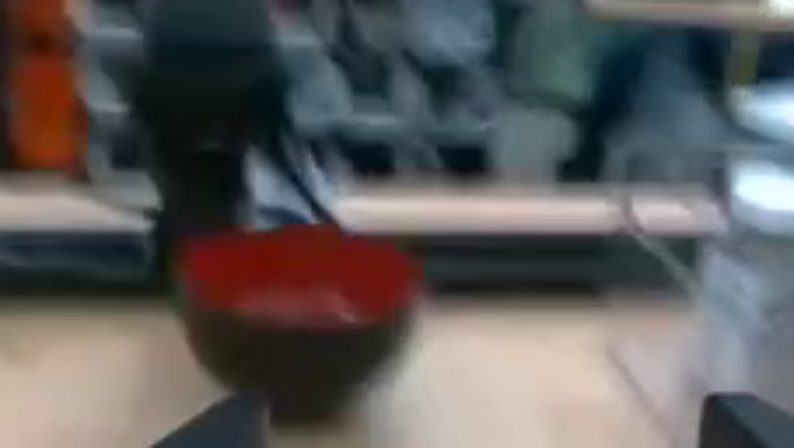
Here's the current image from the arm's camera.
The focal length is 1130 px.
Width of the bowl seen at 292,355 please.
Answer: 9.8 cm.
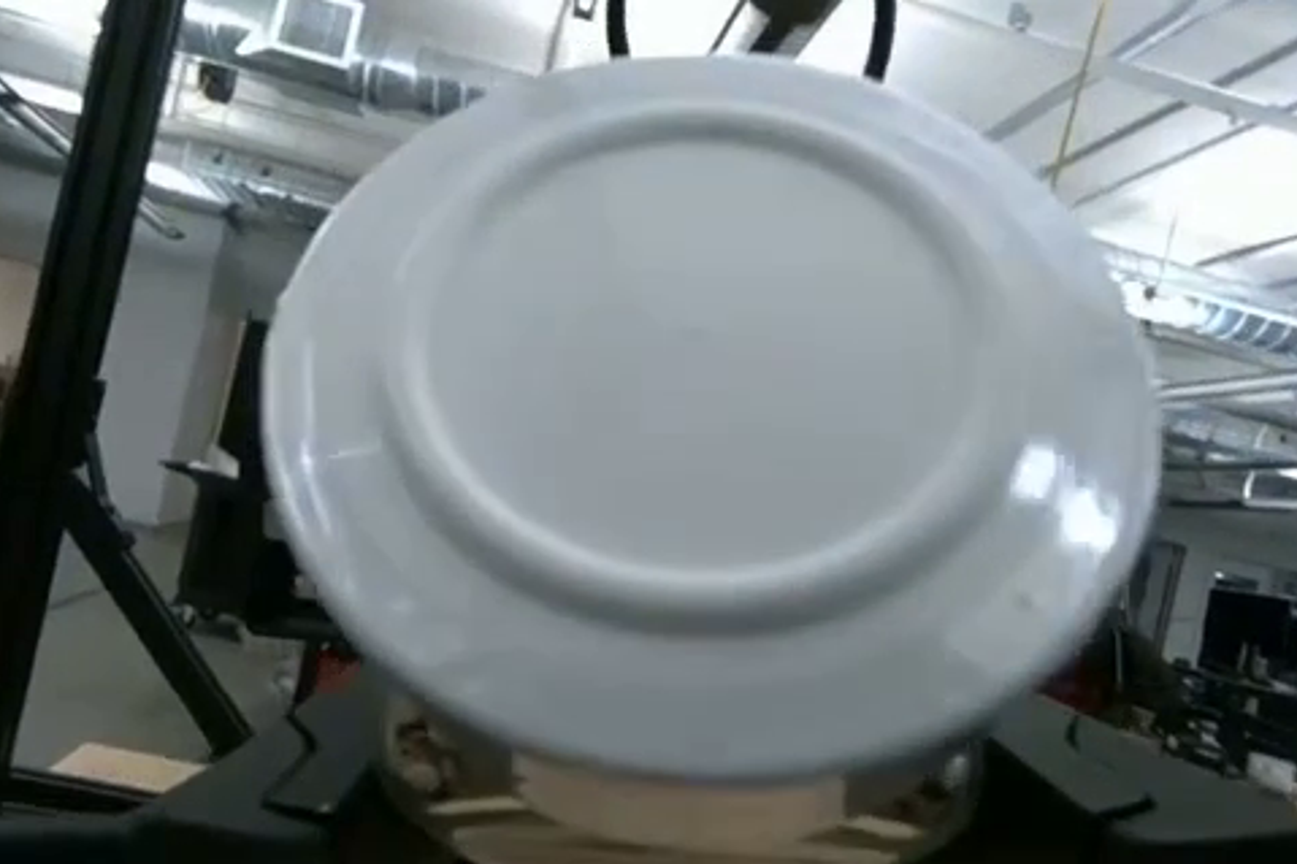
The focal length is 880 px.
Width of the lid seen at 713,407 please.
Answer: 5.8 cm.
